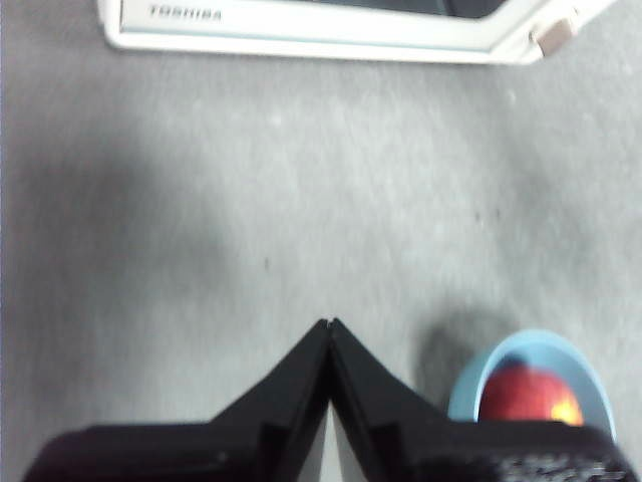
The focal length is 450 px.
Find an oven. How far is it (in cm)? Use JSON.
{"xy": [301, 25], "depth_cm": 29.6}
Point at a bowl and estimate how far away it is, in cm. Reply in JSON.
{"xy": [465, 386], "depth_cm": 28.7}
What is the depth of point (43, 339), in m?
0.235
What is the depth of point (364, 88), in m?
0.372
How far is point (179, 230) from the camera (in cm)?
27.9
